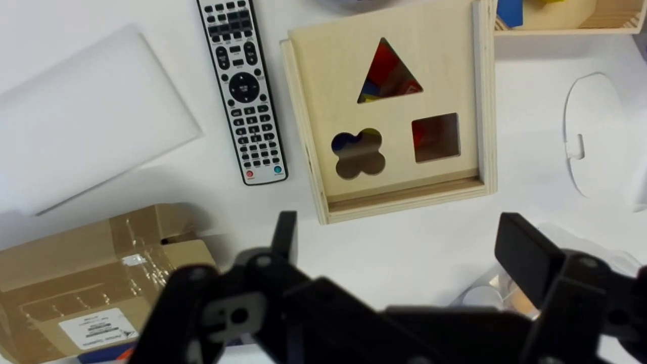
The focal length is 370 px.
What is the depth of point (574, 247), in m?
0.441
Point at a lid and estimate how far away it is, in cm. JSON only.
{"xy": [396, 116], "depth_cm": 27.3}
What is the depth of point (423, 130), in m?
0.294
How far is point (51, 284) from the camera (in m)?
0.404
